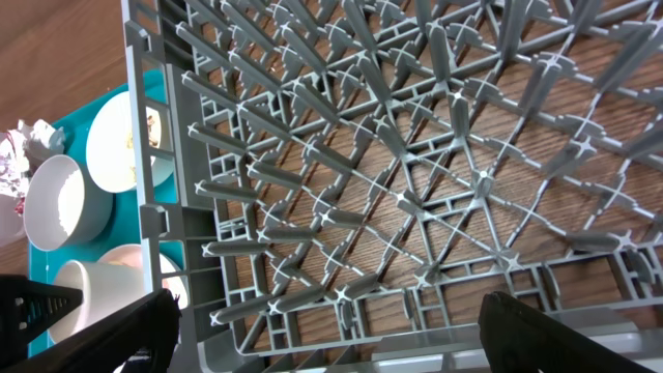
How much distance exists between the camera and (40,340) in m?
0.450

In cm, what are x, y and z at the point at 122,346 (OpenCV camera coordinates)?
(-4.4, 3.4, 7.1)

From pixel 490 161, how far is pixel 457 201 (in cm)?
4.2

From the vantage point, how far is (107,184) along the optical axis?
1.283 ft

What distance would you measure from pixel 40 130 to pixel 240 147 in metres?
0.326

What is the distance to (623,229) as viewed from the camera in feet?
0.769

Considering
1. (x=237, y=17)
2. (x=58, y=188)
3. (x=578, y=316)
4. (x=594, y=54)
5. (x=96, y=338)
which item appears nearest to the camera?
(x=96, y=338)

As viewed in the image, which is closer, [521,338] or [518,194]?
[521,338]

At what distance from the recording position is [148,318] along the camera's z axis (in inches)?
3.16

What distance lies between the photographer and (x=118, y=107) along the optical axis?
0.410 metres

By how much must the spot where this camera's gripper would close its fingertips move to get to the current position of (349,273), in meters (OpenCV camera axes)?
(0.019, 0.046, 0.213)

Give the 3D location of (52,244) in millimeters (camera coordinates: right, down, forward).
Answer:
(-351, 75, 423)

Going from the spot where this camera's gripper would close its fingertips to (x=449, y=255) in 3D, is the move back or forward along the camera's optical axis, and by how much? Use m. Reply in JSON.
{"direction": "forward", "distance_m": 0.180}

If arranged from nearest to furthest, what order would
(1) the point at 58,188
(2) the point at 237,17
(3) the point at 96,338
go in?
(3) the point at 96,338 → (2) the point at 237,17 → (1) the point at 58,188

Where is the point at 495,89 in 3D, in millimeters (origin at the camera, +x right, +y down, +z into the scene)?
(133, -76, 267)

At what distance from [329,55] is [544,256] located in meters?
0.258

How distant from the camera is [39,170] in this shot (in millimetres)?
435

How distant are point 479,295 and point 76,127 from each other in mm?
570

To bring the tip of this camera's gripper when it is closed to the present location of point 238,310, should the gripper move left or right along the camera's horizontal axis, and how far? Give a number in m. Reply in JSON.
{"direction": "left", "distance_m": 0.073}

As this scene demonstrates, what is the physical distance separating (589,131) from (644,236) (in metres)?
0.081

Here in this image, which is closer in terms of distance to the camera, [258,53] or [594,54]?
[594,54]

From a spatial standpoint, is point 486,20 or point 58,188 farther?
point 58,188

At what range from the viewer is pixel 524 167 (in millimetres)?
262

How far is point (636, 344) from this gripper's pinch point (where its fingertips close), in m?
0.190

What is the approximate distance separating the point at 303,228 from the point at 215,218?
0.103 metres

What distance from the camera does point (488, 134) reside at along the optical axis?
277 millimetres

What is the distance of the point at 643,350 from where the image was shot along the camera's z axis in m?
0.167
